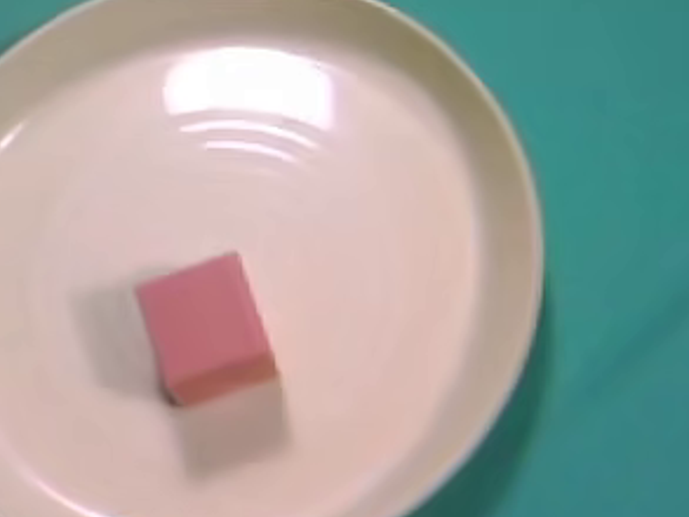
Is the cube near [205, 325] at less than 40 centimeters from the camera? yes
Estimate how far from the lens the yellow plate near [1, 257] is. 36.9 centimeters
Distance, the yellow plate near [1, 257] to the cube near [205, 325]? 8.5 centimeters
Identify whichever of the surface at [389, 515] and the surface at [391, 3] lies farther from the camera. the surface at [391, 3]
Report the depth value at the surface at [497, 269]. 35.8 centimeters
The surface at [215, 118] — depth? 38.6 centimeters
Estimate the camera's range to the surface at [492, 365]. 34.4 centimeters
